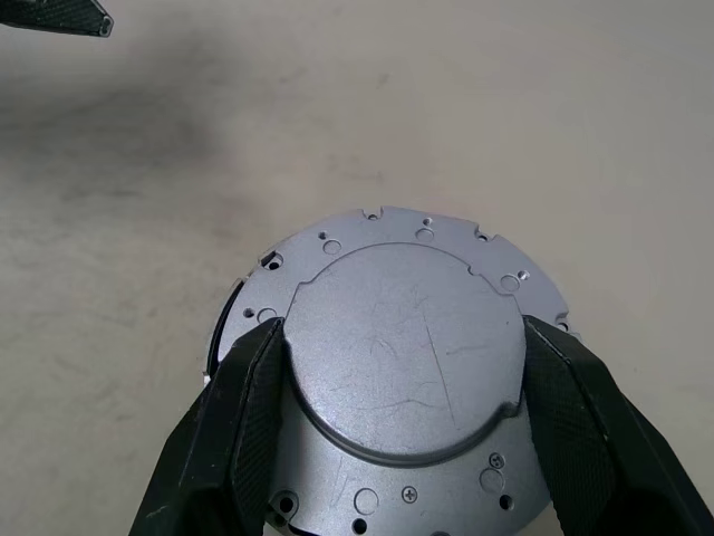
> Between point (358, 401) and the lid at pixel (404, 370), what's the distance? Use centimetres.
It comes to 1.1 centimetres.
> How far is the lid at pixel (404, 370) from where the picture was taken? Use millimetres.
91 millimetres.
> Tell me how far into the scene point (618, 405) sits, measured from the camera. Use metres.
The depth is 0.071 metres.
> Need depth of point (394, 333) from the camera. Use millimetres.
Somewhere near 96 millimetres.
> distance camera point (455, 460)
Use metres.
The camera is 0.084 metres from point (455, 460).
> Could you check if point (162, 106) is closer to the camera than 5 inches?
no
